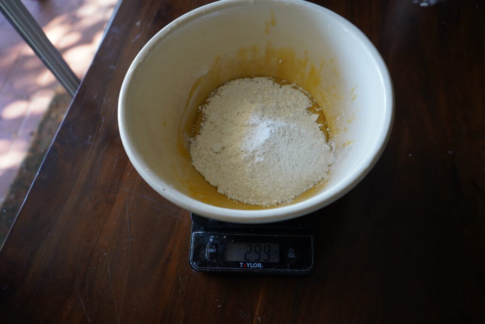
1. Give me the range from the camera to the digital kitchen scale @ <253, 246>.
51.5cm.
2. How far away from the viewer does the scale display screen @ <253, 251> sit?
51.3cm.
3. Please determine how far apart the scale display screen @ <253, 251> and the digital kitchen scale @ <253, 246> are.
0.6cm.
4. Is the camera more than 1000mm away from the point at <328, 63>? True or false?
False.
